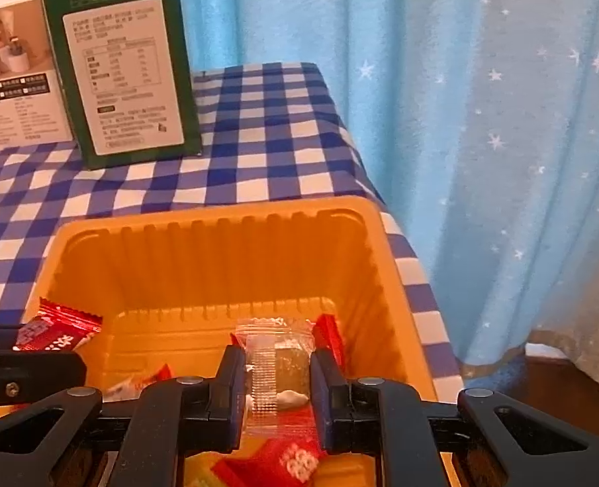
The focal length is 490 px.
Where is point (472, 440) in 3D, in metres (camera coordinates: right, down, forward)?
(0.031, 0.034, 0.079)

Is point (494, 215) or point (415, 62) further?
point (494, 215)

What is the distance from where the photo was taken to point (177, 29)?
1.312ft

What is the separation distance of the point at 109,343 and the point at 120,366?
21mm

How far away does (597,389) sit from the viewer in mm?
1074

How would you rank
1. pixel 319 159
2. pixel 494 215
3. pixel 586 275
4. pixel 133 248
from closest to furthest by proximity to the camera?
pixel 133 248 → pixel 319 159 → pixel 494 215 → pixel 586 275

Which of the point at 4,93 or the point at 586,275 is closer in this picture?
the point at 4,93

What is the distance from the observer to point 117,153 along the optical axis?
1.531 feet

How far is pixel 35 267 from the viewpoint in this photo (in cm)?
36.7

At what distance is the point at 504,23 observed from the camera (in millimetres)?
614

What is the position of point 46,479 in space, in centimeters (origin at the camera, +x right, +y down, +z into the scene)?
(-3.4, 3.3, 5.6)

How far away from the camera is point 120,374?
293 millimetres

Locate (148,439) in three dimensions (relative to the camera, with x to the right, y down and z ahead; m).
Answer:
(-0.023, 0.031, 0.070)

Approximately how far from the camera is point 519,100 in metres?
0.677

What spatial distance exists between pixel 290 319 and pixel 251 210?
0.076 m

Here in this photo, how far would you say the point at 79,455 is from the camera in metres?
0.071

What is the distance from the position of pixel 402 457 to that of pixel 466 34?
0.708 metres

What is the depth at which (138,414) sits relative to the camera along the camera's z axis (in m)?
0.079

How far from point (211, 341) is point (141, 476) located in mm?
257

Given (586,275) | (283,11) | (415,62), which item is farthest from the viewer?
(586,275)

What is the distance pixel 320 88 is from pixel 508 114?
308 millimetres

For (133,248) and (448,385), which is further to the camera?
(133,248)

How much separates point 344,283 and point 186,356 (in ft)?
0.366
